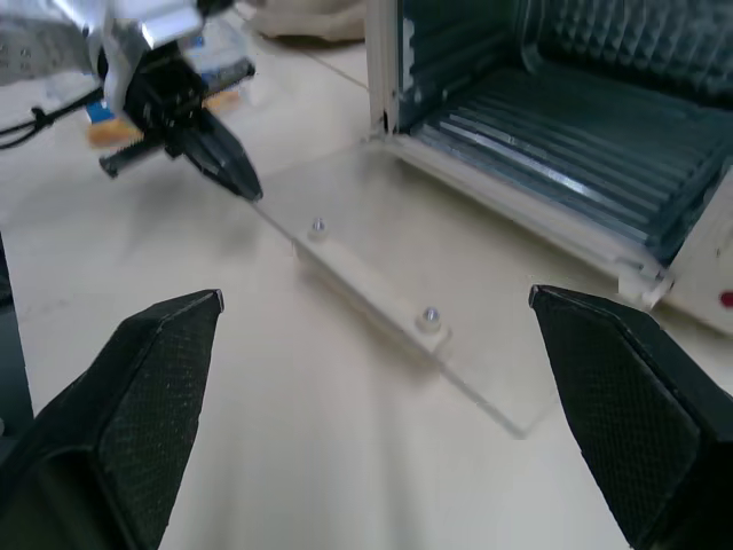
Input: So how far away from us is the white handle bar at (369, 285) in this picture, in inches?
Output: Close to 10.7 inches.
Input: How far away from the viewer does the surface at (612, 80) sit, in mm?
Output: It's 396 millimetres away.
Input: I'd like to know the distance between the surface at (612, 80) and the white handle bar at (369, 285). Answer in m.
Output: My estimate is 0.308 metres.
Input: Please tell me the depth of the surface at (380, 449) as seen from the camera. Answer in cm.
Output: I'd estimate 23.1 centimetres.
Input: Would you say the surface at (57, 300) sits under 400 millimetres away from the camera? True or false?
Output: true
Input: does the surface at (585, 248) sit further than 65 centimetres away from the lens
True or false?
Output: false
